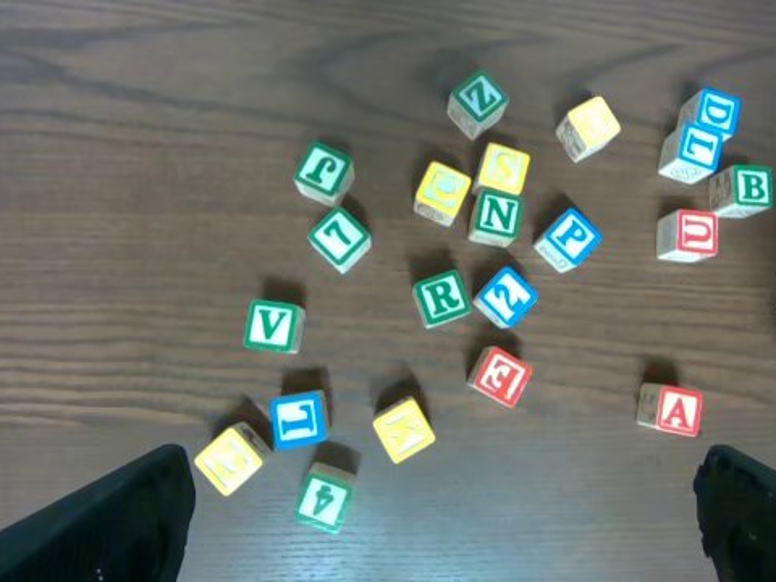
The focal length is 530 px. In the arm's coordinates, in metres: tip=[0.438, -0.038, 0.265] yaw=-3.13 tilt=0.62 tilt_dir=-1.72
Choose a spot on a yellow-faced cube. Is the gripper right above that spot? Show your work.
Yellow-faced cube: at (506, 162)
Where the gripper would land: (393, 404)
Offset right in the image ≈ 0.073 m
Offset up in the image ≈ 0.163 m
Image right, in the arm's axes = (cos(yaw), sin(yaw)) = (cos(-3.13), sin(-3.13)) = (-1.000, -0.012)
Image up, in the arm's axes = (-sin(yaw), cos(yaw)) = (0.012, -1.000)
Move = offset right · image right + offset up · image up = 0.073 · (-1.000, -0.012) + 0.163 · (0.012, -1.000) = (-0.071, -0.164) m
Goal = tip + move = (0.438, -0.038) + (-0.071, -0.164) = (0.367, -0.202) m
Length of the move = √((-0.071)² + (-0.164)²) = 0.179 m
Lined up (within 0.02 m)? 0.179 ≥ 0.02, so no
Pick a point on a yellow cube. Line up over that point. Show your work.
Yellow cube: at (401, 427)
Where the gripper would land: (393, 404)
Offset right in the image ≈ 0.006 m
Offset up in the image ≈ -0.014 m
Image right, in the arm's axes = (cos(yaw), sin(yaw)) = (cos(-3.13), sin(-3.13)) = (-1.000, -0.012)
Image up, in the arm's axes = (-sin(yaw), cos(yaw)) = (0.012, -1.000)
Move = offset right · image right + offset up · image up = 0.006 · (-1.000, -0.012) + (-0.014) · (0.012, -1.000) = (-0.006, 0.014) m
Goal = tip + move = (0.438, -0.038) + (-0.006, 0.014) = (0.432, -0.024) m
Length of the move = √((-0.006)² + 0.014²) = 0.015 m
Lined up already (within 0.02 m)? 0.015 < 0.02, so yes
